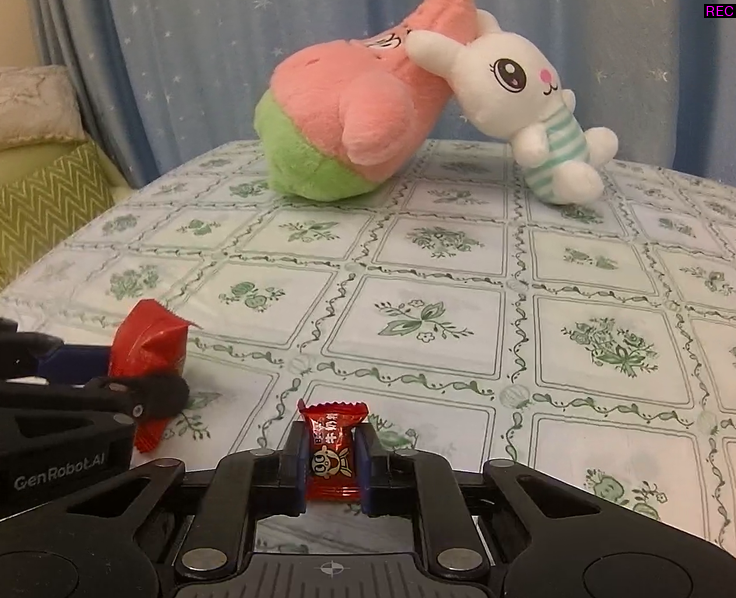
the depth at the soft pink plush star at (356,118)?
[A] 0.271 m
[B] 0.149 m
A

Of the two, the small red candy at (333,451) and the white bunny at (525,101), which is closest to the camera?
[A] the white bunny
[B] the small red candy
B

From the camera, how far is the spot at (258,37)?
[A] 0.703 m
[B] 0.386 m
A

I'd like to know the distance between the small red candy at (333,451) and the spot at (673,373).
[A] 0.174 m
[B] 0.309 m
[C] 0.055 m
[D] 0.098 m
A

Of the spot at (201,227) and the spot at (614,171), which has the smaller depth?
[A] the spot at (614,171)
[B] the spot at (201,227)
B

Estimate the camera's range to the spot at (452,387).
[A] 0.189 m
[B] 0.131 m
A

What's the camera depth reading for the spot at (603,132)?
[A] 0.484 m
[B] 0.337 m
B

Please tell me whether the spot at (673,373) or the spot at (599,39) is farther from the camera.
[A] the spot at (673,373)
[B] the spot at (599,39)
B

